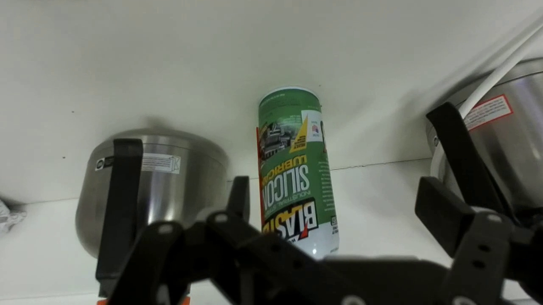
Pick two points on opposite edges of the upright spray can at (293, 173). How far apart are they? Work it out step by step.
Real span ~ 6.2 cm
Edges: (259, 178), (329, 169)
Apparent span = sqrt((329 - 259)**2 + (178 - 169)**2) = 71 px
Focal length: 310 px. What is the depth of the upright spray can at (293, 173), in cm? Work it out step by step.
Depth = focal length * real span / apparent span = 310 * 6.2 / 71 = 27.1 cm
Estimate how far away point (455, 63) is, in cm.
28.1
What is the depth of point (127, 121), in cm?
33.7
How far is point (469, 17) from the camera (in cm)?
23.6
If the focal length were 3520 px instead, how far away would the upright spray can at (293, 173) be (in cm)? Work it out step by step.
Depth = focal length * real span / apparent span = 3520 * 6.2 / 71 = 307.4 cm
